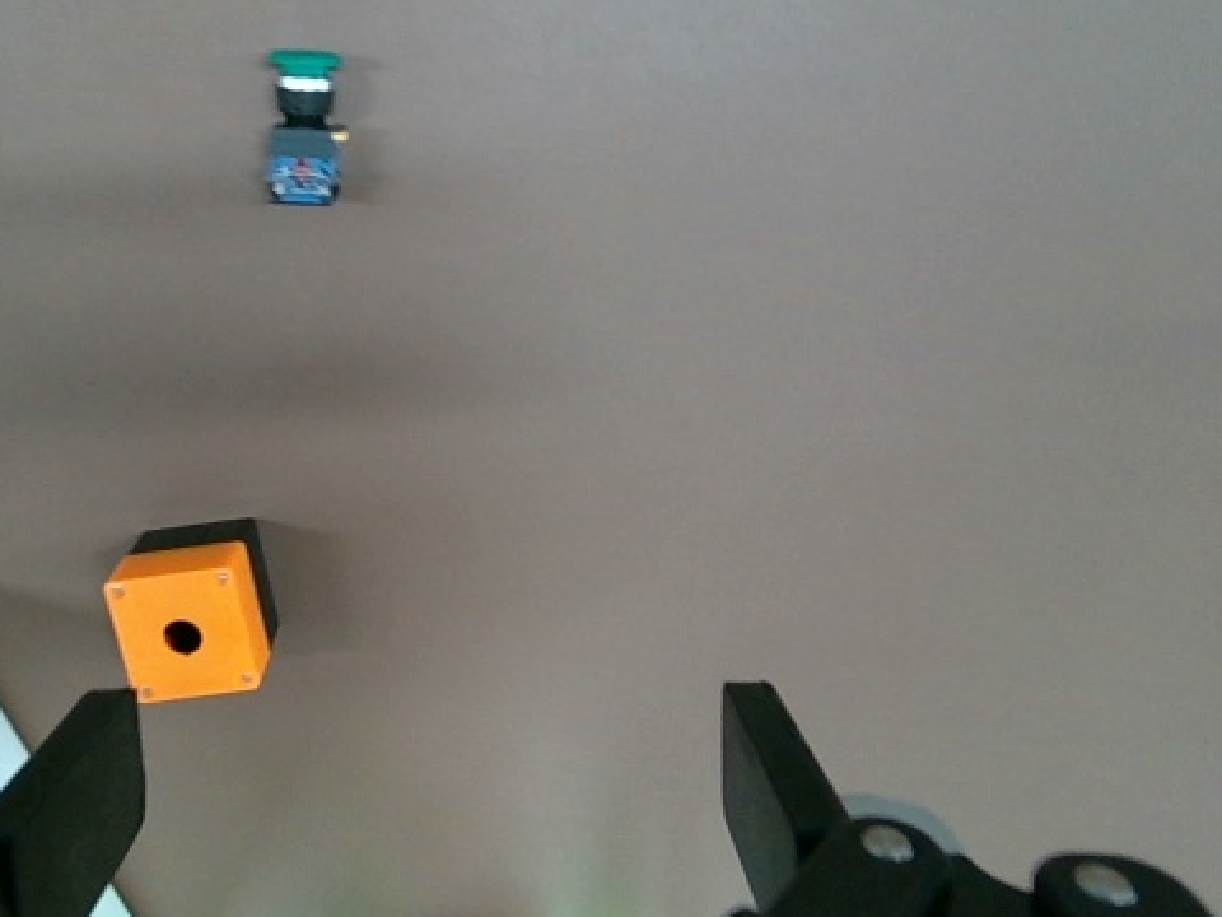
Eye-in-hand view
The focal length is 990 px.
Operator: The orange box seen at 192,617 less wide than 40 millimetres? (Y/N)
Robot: N
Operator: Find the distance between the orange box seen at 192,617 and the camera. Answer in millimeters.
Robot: 549
